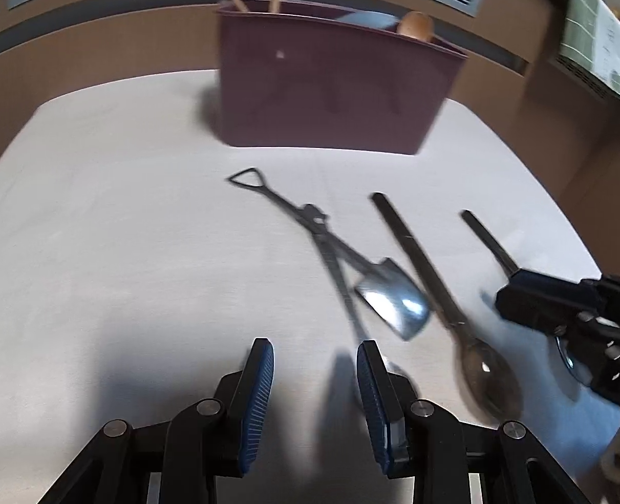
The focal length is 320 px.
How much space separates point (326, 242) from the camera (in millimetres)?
180

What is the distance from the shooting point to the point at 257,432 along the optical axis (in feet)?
0.27

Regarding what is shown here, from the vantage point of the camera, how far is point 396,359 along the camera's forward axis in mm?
142

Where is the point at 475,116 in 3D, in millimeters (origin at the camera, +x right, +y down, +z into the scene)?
(244, -204, 391)

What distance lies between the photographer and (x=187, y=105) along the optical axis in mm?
258

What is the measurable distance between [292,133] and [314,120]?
1.9 centimetres

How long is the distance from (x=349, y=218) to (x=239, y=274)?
0.08 metres

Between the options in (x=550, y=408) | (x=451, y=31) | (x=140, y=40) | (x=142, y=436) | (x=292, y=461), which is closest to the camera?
(x=142, y=436)

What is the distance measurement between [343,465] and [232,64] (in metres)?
0.23

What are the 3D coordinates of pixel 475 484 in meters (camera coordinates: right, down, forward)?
(0.083, 0.114, 0.108)

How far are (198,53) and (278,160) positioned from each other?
20.9cm

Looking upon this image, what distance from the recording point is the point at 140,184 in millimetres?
185

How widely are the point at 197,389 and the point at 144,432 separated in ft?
0.17

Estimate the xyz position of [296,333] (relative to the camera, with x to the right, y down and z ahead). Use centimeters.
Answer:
(-0.6, 3.7, 14.2)

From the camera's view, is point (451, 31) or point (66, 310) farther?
point (451, 31)

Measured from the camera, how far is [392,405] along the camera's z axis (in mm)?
79

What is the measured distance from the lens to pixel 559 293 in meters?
0.12

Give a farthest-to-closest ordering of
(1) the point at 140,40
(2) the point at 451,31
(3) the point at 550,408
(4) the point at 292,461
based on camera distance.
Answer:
1. (2) the point at 451,31
2. (1) the point at 140,40
3. (3) the point at 550,408
4. (4) the point at 292,461

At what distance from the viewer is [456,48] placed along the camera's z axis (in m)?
0.20

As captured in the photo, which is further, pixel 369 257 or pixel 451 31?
pixel 451 31

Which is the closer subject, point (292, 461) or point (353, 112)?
point (292, 461)

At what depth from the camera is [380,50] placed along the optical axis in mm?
179

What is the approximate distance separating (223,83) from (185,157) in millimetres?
60
